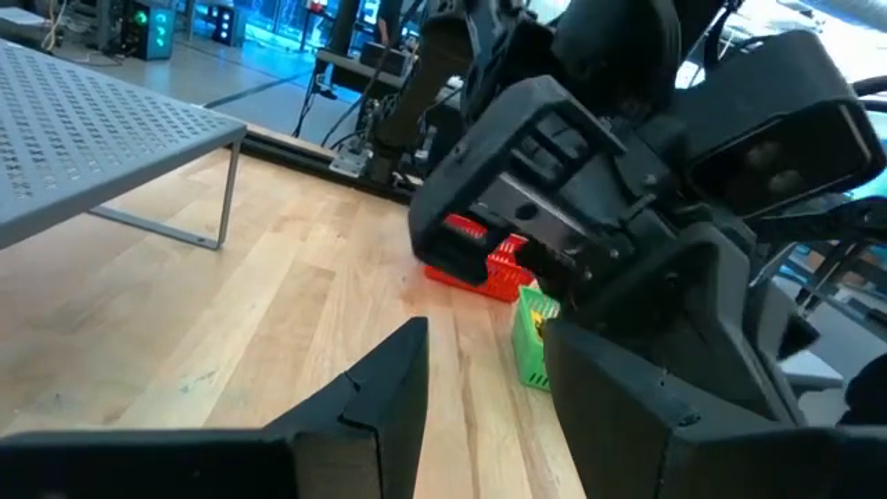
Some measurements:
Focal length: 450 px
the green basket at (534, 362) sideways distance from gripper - 7 centimeters right
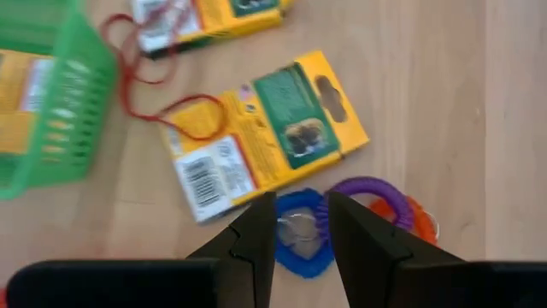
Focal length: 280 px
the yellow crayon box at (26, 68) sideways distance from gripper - 18 centimeters left
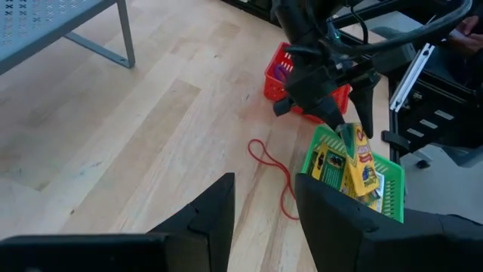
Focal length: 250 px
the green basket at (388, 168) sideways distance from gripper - 21 centimeters right
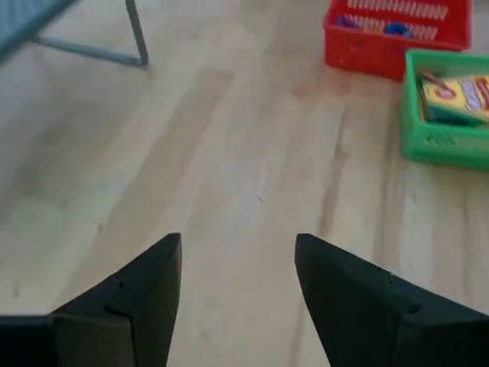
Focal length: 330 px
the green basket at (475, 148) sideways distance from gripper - 23 centimeters right
